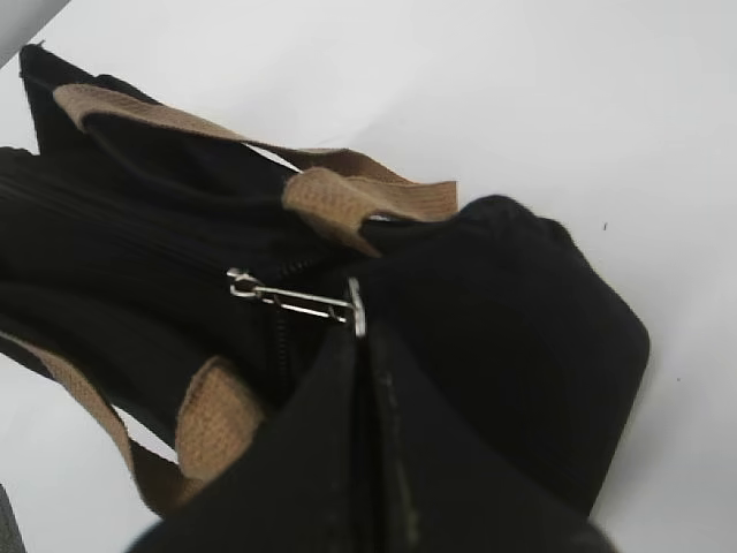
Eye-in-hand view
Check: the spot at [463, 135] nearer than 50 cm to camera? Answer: Yes
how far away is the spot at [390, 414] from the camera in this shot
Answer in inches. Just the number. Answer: 3.3
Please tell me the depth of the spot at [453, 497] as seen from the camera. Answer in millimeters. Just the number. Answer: 64
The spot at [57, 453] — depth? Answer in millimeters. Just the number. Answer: 383
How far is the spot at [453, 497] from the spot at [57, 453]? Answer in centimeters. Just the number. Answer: 40.2
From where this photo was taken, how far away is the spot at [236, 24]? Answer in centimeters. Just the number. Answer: 46.2
